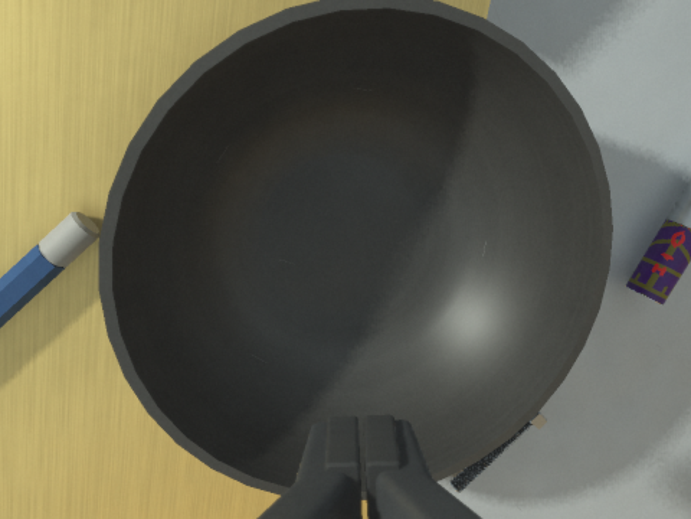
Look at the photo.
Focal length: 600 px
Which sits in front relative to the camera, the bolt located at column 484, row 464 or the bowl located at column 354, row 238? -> The bowl
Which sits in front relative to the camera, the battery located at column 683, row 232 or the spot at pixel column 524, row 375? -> The spot at pixel column 524, row 375
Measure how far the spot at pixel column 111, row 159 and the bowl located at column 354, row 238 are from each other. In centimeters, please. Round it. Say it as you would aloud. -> Eight centimetres
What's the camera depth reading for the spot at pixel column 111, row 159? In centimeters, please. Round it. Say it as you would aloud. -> Eighteen centimetres
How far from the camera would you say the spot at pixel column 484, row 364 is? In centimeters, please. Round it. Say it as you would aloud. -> Nineteen centimetres
